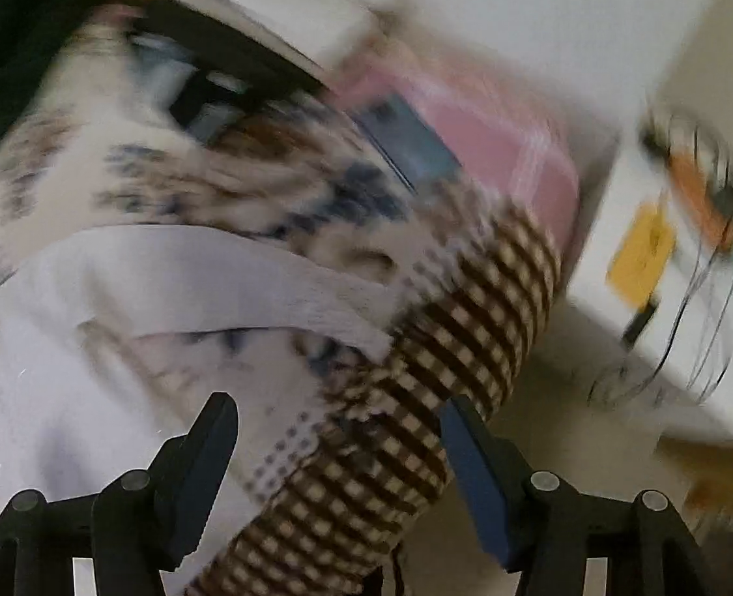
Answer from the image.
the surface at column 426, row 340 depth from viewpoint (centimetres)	39.0
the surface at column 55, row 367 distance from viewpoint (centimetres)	40.0
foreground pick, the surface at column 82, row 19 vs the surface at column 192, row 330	surface at column 192, row 330
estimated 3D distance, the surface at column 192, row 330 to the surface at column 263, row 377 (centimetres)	9.4
